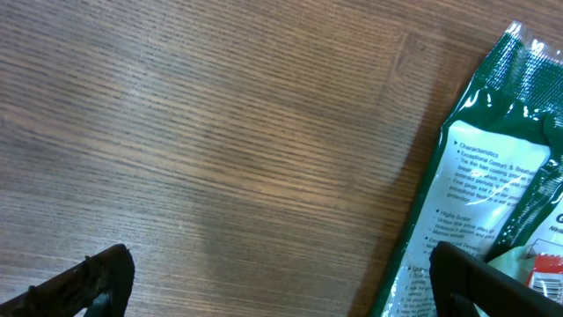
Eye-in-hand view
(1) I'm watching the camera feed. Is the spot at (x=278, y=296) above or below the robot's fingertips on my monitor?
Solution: The spot at (x=278, y=296) appears below the robot's fingertips in the image.
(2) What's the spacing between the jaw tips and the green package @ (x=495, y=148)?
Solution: The fingertips are 12.2 cm from the green package @ (x=495, y=148).
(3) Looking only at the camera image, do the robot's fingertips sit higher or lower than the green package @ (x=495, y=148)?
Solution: The robot's fingertips are lower in the camera image.
